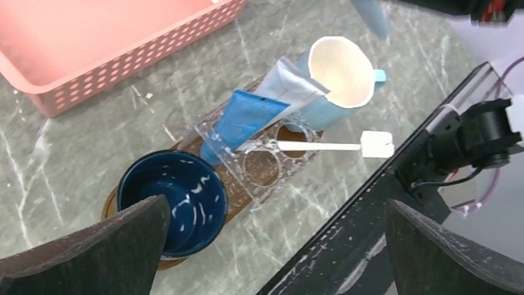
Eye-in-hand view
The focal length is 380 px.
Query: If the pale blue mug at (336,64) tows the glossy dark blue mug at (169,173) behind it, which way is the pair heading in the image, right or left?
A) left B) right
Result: B) right
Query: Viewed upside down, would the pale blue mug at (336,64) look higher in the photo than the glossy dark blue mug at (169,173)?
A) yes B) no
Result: B) no
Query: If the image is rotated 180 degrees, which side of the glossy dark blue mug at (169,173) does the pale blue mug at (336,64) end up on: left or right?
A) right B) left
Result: B) left
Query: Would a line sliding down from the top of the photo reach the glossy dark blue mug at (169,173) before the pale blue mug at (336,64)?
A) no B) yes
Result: A) no
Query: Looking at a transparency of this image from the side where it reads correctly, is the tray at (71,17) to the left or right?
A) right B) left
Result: B) left
